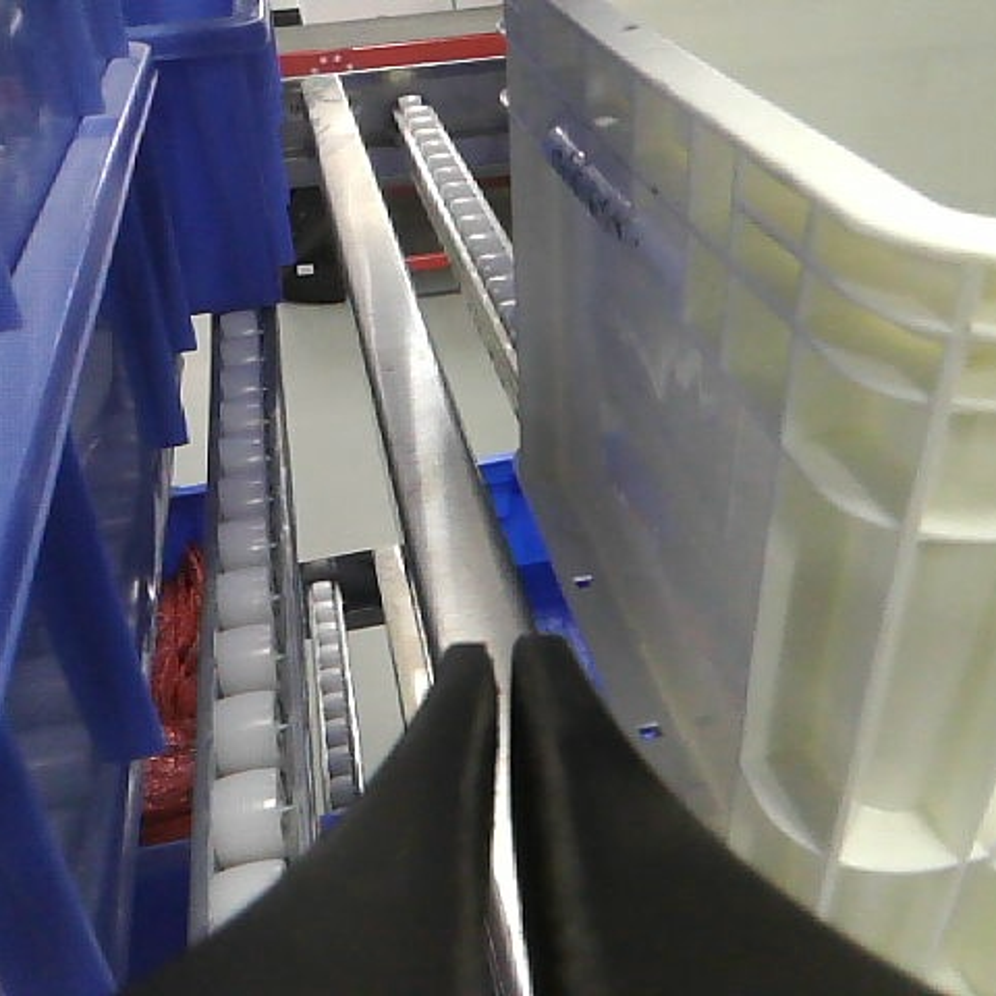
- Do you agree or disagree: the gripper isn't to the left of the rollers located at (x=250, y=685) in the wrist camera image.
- Agree
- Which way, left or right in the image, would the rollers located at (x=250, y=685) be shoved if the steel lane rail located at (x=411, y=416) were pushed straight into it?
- Left
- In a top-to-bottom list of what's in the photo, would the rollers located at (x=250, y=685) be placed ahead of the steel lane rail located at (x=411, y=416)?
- No
